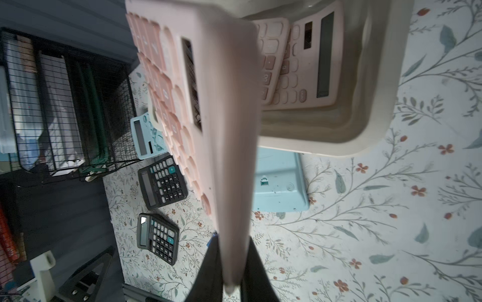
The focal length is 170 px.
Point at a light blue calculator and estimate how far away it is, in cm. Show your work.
Pixel: (149, 144)
Endpoints: (140, 115), (153, 156)
Apparent size = √((153 - 140)² + (156 - 115)²) = 43 px
Physical size ≈ 12.0 cm
Distance from the camera = focal length · physical size / apparent size = 170 · 12.0 / 43 = 47.4 cm
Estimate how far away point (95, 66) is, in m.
0.515
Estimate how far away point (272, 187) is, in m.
0.296
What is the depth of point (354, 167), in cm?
25.6
